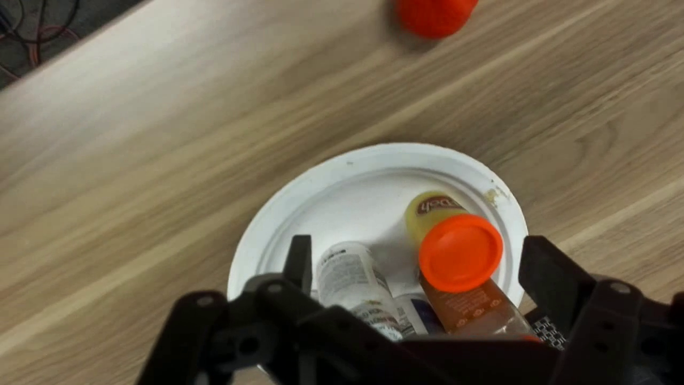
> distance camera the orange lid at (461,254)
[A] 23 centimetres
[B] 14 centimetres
[A]
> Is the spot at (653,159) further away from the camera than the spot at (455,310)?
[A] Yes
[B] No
[A]
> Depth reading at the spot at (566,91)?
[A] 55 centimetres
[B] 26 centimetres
[B]
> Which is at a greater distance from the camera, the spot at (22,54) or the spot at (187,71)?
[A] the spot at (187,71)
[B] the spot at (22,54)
[B]
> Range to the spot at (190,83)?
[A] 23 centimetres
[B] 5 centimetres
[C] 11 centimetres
[A]
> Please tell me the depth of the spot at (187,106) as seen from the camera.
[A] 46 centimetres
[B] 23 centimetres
[B]
